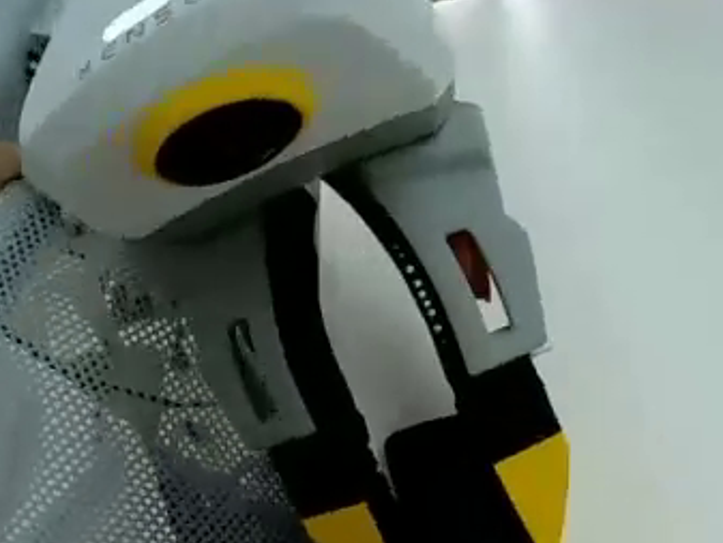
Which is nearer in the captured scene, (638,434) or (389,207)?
(389,207)

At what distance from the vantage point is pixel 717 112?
0.243m

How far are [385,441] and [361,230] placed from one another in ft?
0.403

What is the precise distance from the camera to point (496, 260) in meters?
0.106

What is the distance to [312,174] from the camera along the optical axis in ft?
0.339

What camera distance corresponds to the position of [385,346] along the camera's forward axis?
196mm

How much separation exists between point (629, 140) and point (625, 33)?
22.5cm

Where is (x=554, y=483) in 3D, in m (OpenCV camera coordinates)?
(0.053, 0.059, 0.108)

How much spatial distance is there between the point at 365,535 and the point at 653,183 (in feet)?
0.743

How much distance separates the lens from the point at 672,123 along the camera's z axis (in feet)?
0.800

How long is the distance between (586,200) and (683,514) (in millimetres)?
162

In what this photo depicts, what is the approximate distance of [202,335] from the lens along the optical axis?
0.377ft

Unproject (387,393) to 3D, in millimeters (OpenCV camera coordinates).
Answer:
(10, 50, 181)

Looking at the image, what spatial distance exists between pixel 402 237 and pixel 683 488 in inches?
5.05

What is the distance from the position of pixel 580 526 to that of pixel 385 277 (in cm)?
14.4

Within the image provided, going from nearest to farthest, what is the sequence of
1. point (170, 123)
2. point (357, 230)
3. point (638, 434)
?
point (170, 123) → point (638, 434) → point (357, 230)

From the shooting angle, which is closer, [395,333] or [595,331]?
[595,331]

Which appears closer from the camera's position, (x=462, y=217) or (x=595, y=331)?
(x=462, y=217)

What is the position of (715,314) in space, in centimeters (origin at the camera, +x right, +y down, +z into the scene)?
(14.9, 1.0, 15.1)

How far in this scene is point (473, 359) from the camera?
0.352 ft

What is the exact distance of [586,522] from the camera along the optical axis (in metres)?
0.120

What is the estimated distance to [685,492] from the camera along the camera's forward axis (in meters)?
0.112

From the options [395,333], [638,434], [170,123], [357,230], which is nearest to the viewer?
[170,123]
